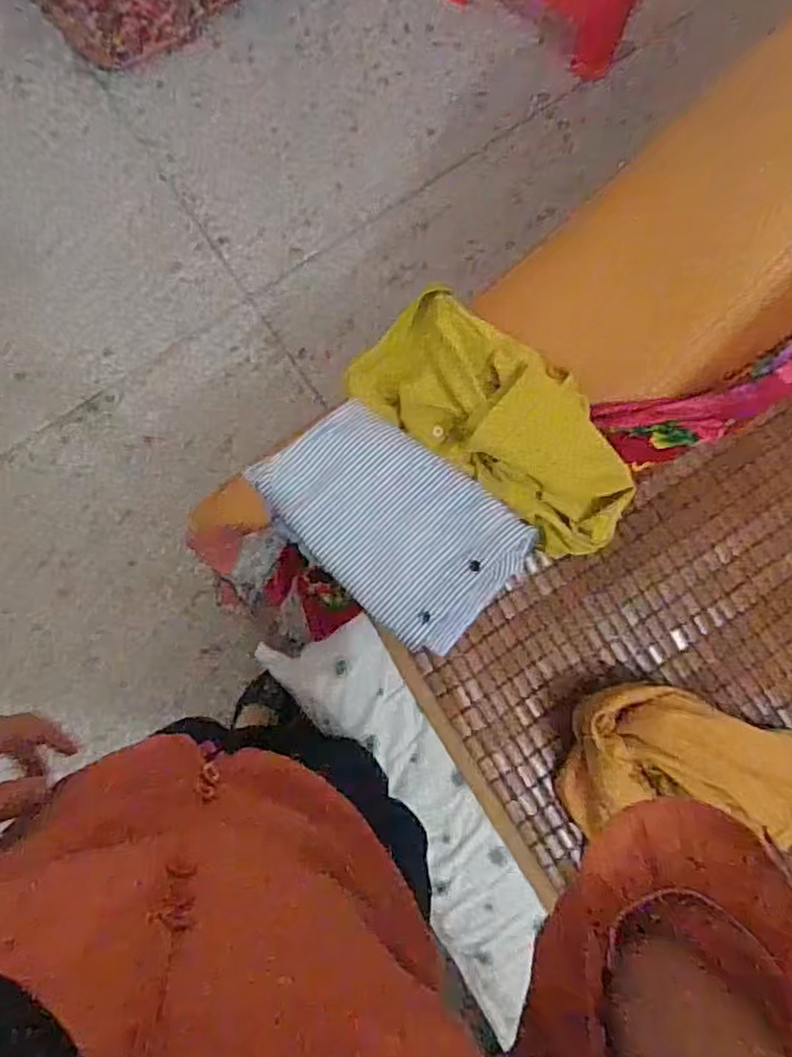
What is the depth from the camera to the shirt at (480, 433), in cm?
73.5
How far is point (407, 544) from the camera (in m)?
0.679
